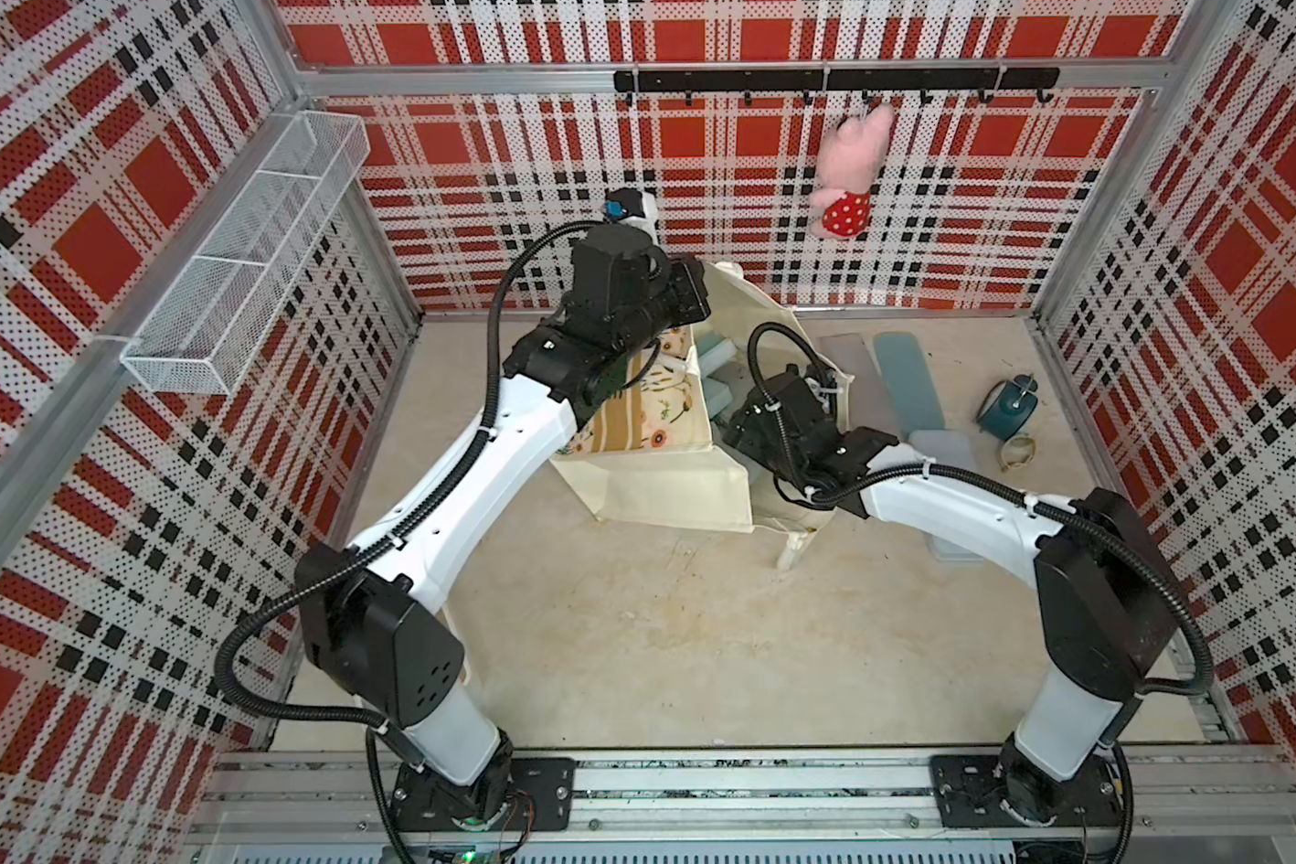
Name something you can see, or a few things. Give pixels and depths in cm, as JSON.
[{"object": "teal alarm clock", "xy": [1011, 406], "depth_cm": 99.5}, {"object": "pink plush pig toy", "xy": [852, 154], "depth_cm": 93.6}, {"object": "white wire mesh shelf", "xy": [205, 339], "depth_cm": 69.5}]
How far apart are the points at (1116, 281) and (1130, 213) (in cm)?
10.6
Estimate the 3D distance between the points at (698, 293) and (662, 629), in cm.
46.1
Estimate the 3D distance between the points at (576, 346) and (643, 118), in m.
0.54
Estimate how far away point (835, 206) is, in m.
1.00
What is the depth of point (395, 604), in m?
0.42
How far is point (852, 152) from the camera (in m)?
0.93
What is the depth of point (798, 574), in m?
0.91
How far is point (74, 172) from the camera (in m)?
0.61
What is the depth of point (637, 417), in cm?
81.9
